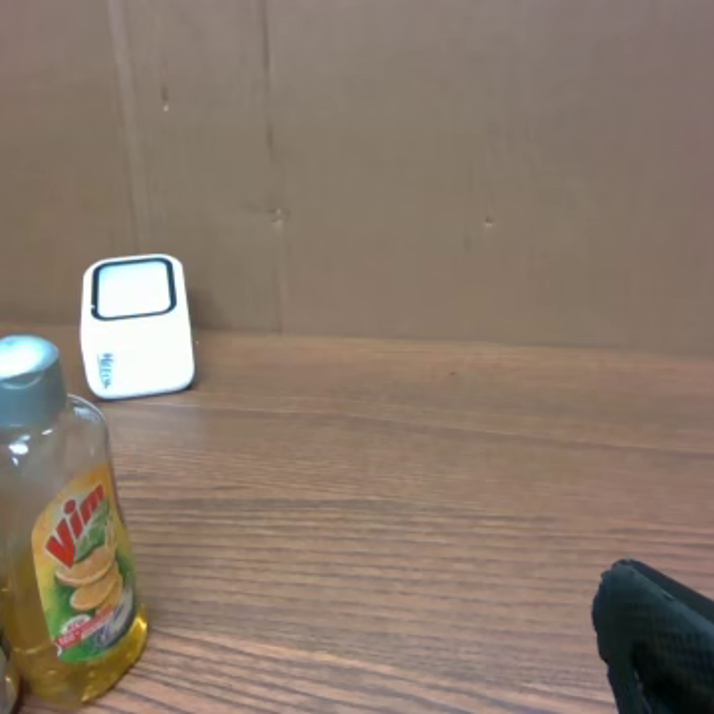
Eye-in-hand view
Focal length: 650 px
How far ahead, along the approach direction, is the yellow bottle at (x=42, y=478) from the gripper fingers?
Approx. 130 mm.
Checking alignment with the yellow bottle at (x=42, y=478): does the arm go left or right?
Left, judging by the image.
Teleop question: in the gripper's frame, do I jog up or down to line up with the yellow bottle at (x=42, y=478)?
It's down in the gripper's frame.
